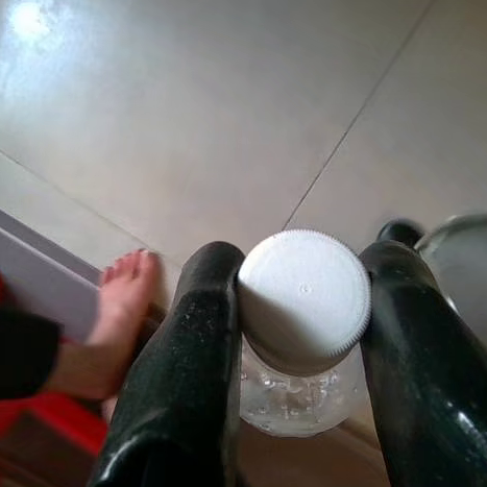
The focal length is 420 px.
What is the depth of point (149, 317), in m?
0.720
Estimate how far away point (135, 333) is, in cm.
69.3
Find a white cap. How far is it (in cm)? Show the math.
Location: (305, 300)
Opposite edges: (303, 230), (303, 375)
Apparent span = 375 - 230 = 145 px
Physical span ≈ 2.9 cm
Distance = focal length * physical span / apparent span = 420 * 2.9 / 145 = 8.4 cm
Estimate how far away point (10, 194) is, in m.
0.699
